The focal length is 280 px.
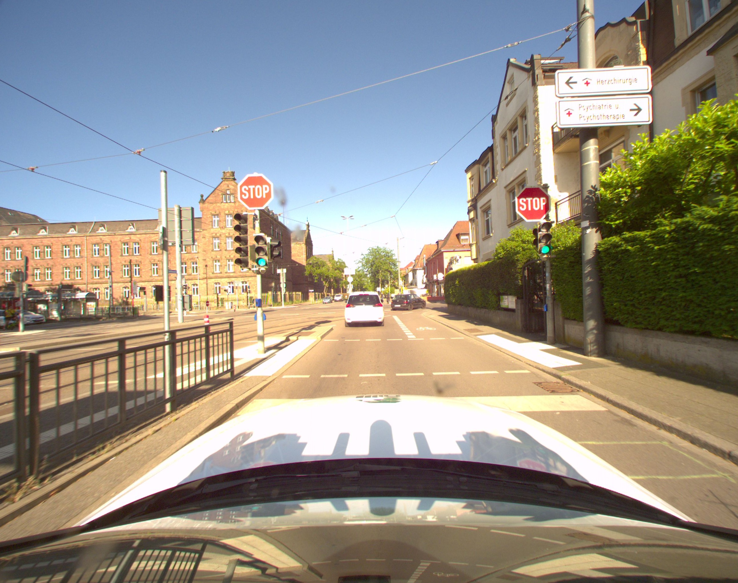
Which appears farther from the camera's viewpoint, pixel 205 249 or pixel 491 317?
pixel 205 249

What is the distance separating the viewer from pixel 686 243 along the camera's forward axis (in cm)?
399

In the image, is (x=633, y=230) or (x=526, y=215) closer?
(x=633, y=230)

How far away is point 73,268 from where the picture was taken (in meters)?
48.1

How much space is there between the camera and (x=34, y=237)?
4782 centimetres

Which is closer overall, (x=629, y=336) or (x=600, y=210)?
(x=629, y=336)

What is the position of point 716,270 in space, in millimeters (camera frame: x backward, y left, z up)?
(-3726, -4617, 257)

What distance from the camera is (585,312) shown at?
5.75 m

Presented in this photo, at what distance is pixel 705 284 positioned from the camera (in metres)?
3.85

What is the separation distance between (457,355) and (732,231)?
4564 mm

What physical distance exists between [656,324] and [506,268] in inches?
210

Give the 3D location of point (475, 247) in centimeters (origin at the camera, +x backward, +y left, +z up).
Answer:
(-2135, -787, 322)

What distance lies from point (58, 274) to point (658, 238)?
243 feet

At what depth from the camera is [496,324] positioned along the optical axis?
35.4 feet

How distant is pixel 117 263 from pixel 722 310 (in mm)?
66567

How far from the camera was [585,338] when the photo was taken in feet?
18.9

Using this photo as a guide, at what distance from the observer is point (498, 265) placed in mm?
10432

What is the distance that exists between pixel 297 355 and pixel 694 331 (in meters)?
7.45

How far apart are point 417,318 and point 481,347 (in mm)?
8338

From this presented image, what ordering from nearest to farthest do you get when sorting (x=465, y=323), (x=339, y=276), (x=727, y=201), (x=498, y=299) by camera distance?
(x=727, y=201) < (x=498, y=299) < (x=465, y=323) < (x=339, y=276)

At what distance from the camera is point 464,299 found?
46.7 feet

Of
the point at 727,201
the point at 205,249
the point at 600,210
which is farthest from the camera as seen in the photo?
the point at 205,249

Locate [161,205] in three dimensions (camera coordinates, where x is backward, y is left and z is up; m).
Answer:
(-3.47, 2.67, 1.04)
